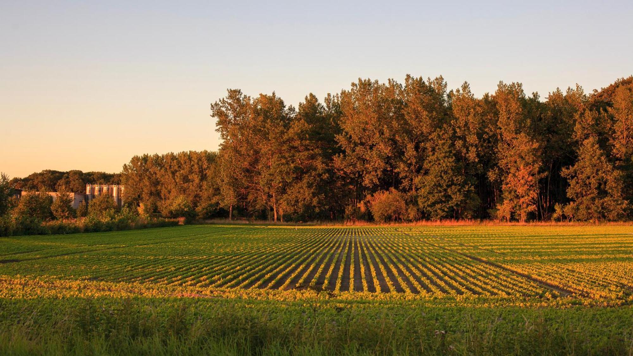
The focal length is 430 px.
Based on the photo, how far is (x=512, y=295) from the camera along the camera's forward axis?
12312 mm

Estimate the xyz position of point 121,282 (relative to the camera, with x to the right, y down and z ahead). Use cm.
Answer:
(-666, 358, 1451)

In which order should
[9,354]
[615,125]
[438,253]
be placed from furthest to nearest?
1. [615,125]
2. [438,253]
3. [9,354]

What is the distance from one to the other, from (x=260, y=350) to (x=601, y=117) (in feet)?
210

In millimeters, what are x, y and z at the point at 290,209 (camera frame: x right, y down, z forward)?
(-3869, 4700, 63750)

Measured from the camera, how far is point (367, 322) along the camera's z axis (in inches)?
261

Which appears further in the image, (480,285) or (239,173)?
(239,173)

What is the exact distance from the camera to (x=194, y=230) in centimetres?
5078

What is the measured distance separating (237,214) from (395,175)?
92.7ft

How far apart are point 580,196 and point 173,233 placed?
5053 centimetres

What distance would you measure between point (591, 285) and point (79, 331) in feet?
47.7

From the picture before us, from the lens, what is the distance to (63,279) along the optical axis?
49.4 ft

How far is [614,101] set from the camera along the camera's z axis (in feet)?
187

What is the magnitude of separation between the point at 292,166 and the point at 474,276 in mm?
48923

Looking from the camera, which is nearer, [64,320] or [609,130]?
[64,320]

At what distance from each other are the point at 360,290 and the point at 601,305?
6.68m

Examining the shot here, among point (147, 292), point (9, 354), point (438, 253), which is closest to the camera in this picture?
point (9, 354)

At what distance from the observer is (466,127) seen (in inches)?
2373

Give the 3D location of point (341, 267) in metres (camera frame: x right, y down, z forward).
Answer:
(1.13, 4.09, 19.36)

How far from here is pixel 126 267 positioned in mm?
18734

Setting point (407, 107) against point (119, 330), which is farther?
point (407, 107)

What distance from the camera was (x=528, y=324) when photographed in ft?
22.2

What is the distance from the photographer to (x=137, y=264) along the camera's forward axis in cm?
1977
